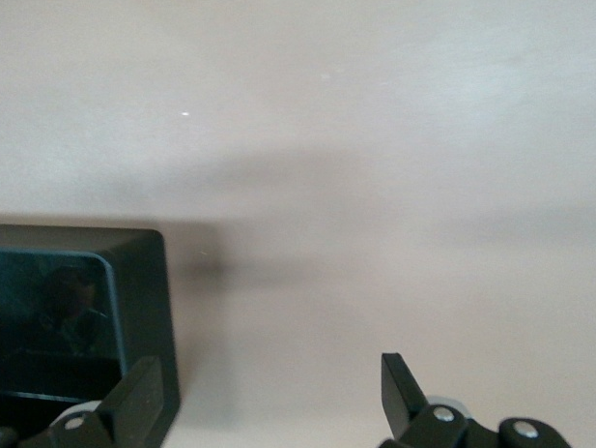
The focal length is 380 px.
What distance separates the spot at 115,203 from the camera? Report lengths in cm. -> 38.5cm
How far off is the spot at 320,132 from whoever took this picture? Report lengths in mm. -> 337mm
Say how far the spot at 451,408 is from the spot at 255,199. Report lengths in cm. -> 28.1cm
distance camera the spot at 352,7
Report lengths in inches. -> 12.1in
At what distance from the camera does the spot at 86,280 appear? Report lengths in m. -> 0.388m
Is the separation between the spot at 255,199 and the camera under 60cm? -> yes
